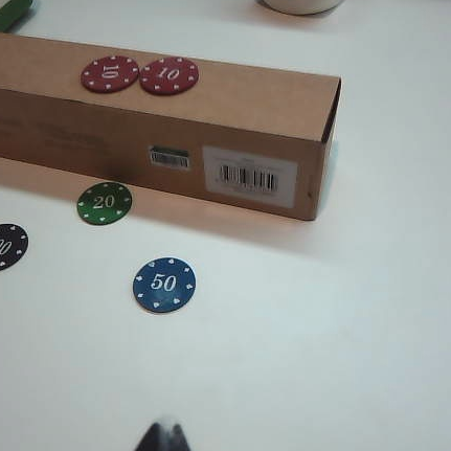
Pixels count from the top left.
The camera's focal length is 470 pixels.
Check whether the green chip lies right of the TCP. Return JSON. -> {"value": false}
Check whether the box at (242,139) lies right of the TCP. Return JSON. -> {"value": true}
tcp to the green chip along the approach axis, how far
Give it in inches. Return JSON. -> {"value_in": 9.3}
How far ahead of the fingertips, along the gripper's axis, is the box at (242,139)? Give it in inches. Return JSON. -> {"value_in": 8.2}
